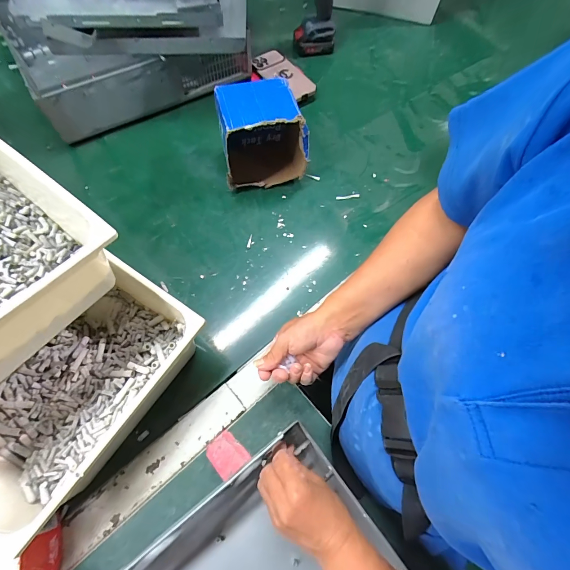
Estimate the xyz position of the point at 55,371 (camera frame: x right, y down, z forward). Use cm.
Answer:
(-31.0, 11.6, 43.6)

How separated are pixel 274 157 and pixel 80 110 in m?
0.354

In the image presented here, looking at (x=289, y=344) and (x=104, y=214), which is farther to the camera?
(x=104, y=214)

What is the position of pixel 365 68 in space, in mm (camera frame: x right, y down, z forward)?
(179, -483, 720)

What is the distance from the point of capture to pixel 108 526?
0.388 meters

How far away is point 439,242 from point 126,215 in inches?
20.17

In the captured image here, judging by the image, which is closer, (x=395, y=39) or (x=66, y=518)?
(x=66, y=518)

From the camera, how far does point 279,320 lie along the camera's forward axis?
515mm

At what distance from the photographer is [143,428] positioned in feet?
1.445

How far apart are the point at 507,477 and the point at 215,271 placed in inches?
17.98

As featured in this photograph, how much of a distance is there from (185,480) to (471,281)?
409 millimetres

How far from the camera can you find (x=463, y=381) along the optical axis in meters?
0.187

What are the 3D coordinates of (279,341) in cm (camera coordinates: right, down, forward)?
(-0.6, 6.7, 38.1)

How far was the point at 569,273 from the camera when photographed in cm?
15.4

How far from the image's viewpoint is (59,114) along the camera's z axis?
0.562 m

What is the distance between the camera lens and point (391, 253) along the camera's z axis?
1.161 ft

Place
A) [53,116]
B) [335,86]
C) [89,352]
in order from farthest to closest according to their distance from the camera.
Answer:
[335,86]
[53,116]
[89,352]

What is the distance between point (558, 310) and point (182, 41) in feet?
2.030

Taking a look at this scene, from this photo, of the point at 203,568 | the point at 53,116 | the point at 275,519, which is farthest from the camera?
the point at 53,116

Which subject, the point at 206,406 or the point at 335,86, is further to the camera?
the point at 335,86

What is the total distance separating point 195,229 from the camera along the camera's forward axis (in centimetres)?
56.7

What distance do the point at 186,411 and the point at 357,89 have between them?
0.711 metres

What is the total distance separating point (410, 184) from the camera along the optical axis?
623 mm
